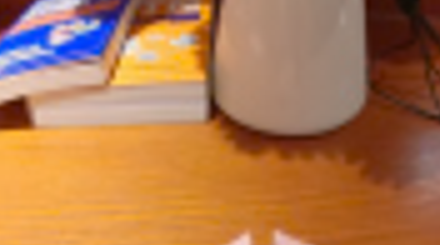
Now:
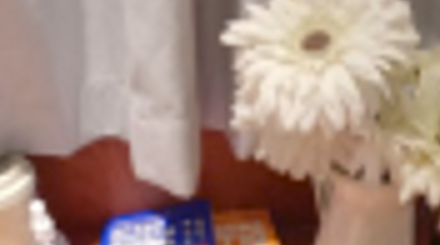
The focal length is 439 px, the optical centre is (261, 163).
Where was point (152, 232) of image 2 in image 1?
out of view
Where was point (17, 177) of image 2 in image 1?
out of view
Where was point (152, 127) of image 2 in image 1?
out of view
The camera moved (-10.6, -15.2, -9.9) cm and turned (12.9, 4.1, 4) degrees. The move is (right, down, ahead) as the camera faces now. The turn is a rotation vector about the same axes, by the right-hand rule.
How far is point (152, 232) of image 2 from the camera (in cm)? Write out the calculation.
Match in image 1: out of view, so can't triangulate
Depth ≈ 52.7 cm
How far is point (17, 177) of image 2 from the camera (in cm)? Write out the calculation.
Match in image 1: out of view, so can't triangulate
Depth ≈ 40.3 cm
